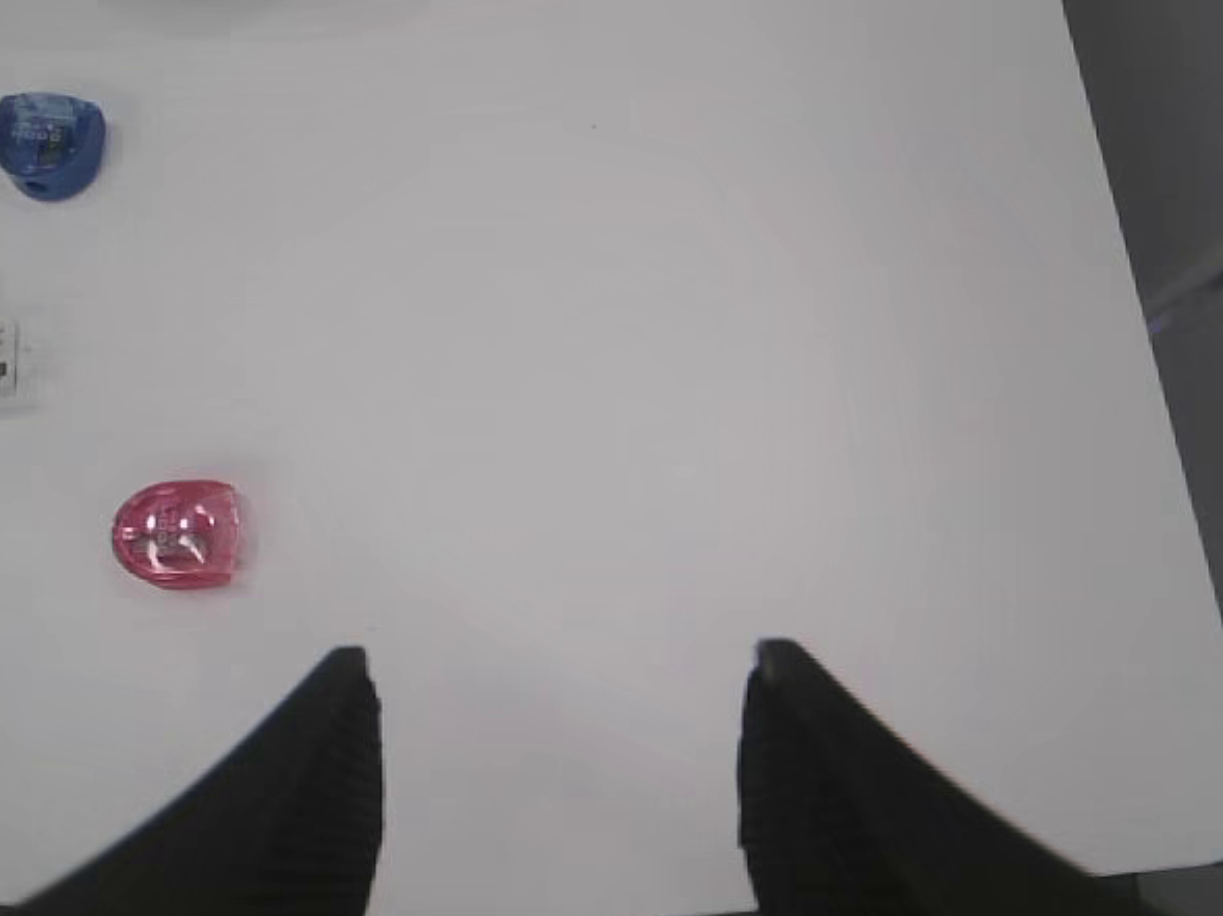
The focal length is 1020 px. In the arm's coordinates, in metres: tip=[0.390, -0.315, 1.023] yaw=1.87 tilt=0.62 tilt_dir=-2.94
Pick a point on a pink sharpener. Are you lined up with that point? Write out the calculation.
Pink sharpener: pixel (179, 536)
Where the gripper would land if lowered straight down: (497, 661)
Error right in the image ≈ -0.110 m
Error up in the image ≈ 0.044 m
Image right, in the arm's axes = (cos(yaw), sin(yaw)) = (cos(1.87), sin(1.87)) = (-0.295, 0.956)
Image up, in the arm's axes = (-sin(yaw), cos(yaw)) = (-0.956, -0.295)
Move = error right × image right + error up × image up = -0.110 × (-0.295, 0.956) + 0.044 × (-0.956, -0.295) = (-0.010, -0.118) m
Goal = tip + move = (0.390, -0.315) + (-0.010, -0.118) = (0.380, -0.433) m
Distance to move = √((-0.010)² + (-0.118)²) = 0.118 m
Lined up (within 0.02 m)? 0.118 ≥ 0.02, so no
